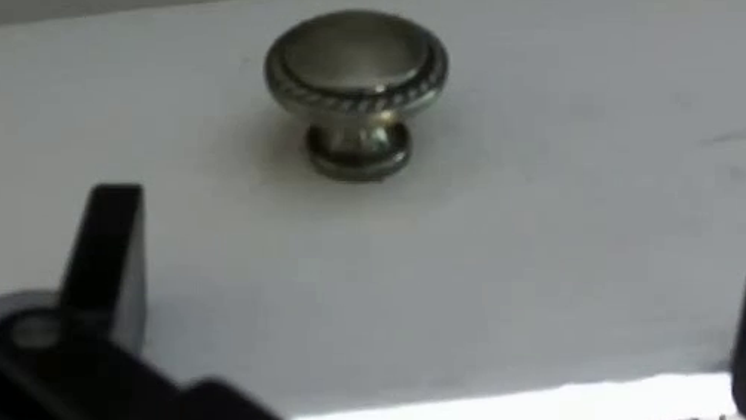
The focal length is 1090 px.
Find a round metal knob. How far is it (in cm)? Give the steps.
Pixel: (355, 64)
Opposite edges: (311, 161), (383, 13)
Apparent span = √((383 − 311)² + (161 − 13)²) = 165 px
Real span ≈ 2.7 cm
Depth = focal length × real span / apparent span = 1090 × 2.7 / 165 = 17.8 cm
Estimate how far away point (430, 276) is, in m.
0.158
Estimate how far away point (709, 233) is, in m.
0.160
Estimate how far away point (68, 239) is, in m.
0.172
